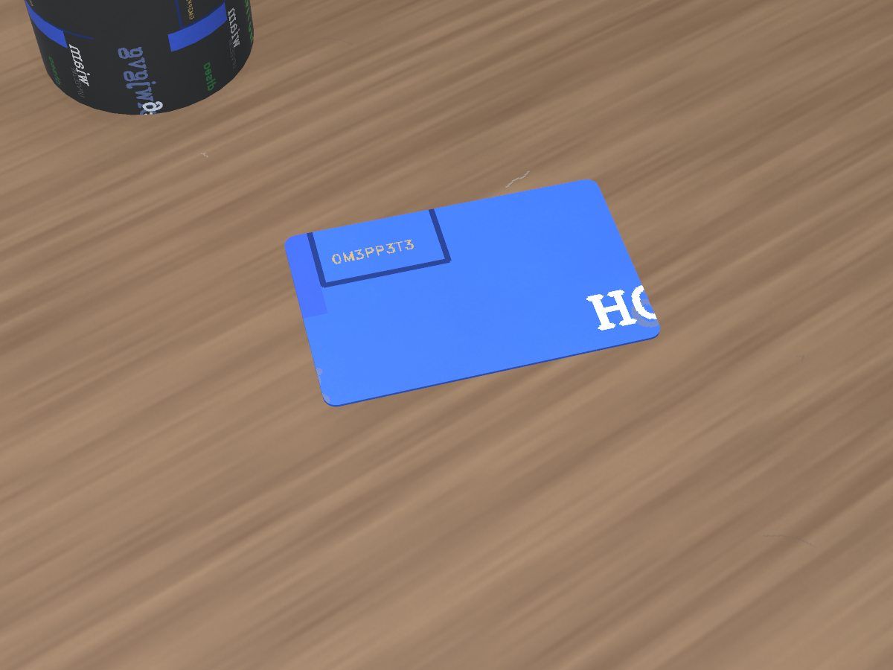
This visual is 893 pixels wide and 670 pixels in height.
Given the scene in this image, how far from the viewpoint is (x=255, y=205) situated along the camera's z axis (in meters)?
0.36

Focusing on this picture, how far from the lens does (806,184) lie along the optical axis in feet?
1.21

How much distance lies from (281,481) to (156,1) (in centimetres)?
12.6

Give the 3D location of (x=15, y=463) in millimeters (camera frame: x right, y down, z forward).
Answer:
(-100, 30, 314)

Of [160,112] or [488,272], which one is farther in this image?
[160,112]

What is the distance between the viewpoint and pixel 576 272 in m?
0.35

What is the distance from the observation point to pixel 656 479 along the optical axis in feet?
1.03

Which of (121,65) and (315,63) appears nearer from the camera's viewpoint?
(121,65)

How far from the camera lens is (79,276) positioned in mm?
346

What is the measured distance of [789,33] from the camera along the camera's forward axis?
40.3 centimetres

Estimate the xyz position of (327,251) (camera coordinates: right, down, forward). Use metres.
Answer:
(-0.031, -0.022, 0.351)

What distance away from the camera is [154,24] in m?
0.35

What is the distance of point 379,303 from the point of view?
0.34 meters

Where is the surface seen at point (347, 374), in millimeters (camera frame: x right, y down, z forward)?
(-24, 10, 329)

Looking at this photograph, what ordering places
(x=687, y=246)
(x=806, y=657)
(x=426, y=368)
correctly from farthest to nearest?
1. (x=687, y=246)
2. (x=426, y=368)
3. (x=806, y=657)

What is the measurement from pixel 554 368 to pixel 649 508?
4.3cm

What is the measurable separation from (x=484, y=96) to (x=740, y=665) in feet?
0.58

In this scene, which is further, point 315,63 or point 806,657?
point 315,63

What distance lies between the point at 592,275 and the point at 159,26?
0.13 meters

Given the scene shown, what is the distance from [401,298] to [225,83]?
86mm

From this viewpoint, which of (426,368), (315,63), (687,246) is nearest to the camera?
(426,368)

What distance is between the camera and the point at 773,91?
38.9 cm

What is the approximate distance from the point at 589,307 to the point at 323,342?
67 mm
